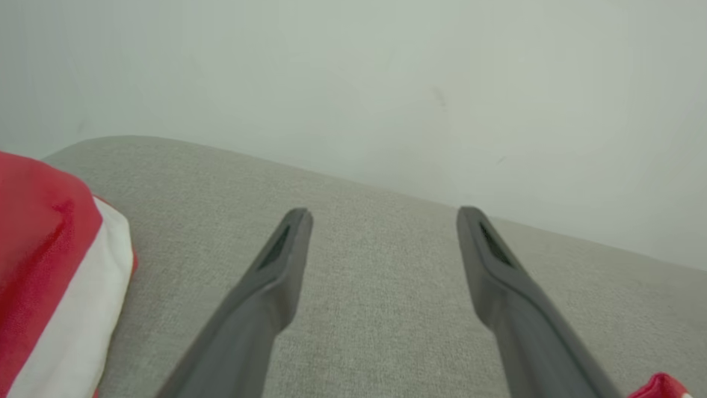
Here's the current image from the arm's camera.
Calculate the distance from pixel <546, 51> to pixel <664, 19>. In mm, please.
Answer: 202 mm
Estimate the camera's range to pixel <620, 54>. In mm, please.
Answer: 571 mm
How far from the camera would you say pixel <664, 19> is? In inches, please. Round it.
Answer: 21 in
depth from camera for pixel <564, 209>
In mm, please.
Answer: 731 mm
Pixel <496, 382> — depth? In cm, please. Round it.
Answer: 22 cm
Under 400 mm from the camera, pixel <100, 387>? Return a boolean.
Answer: true
